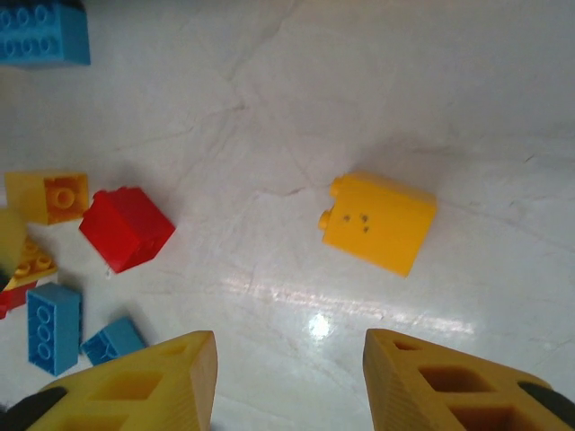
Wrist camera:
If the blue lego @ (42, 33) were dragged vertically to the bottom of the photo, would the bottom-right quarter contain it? No
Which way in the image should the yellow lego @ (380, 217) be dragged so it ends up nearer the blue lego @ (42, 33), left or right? Left
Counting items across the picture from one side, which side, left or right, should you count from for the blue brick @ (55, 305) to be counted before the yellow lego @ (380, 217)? Left
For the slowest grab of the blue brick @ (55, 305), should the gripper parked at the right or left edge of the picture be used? Right
